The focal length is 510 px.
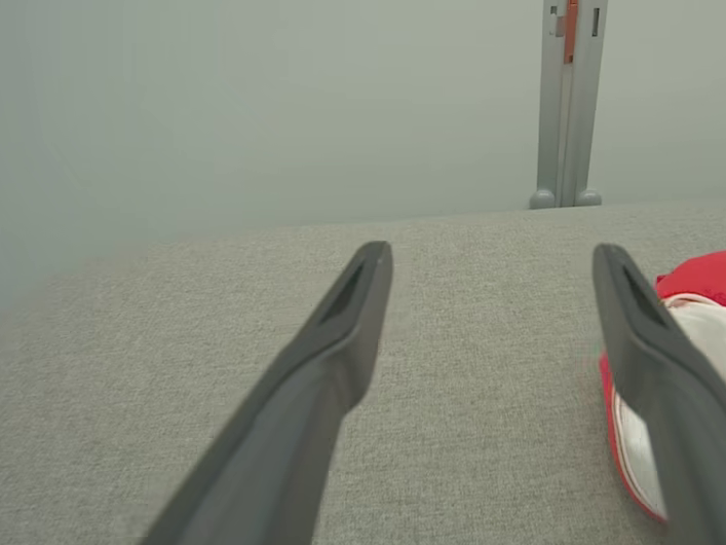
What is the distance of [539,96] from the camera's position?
0.64m

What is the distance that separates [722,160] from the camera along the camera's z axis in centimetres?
64.7

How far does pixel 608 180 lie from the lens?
68.8 cm

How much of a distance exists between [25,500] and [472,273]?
26.0 cm

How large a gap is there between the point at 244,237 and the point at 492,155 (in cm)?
39.8

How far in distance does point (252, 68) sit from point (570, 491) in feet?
2.05

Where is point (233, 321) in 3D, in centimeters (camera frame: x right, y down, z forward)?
(-7.9, 3.0, 34.5)

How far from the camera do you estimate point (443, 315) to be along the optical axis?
312 millimetres

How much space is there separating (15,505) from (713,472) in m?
0.29

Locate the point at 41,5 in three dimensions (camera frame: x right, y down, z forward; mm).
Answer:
(-377, -317, 647)

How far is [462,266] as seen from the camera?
353 mm

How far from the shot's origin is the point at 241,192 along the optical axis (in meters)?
0.77

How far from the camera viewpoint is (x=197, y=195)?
77.3 cm

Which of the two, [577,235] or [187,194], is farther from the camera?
[187,194]

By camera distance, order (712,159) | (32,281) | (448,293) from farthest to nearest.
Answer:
(32,281), (712,159), (448,293)

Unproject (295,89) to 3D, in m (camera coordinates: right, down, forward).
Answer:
(-0.088, -0.241, 0.676)

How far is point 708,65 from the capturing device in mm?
577

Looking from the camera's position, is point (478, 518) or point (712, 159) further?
point (712, 159)

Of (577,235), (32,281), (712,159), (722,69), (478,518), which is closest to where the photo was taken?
(478,518)

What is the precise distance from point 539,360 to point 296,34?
53.8 centimetres

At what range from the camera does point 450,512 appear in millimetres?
212

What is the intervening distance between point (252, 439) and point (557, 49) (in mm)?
679

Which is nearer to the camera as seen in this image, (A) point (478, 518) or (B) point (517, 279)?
(A) point (478, 518)
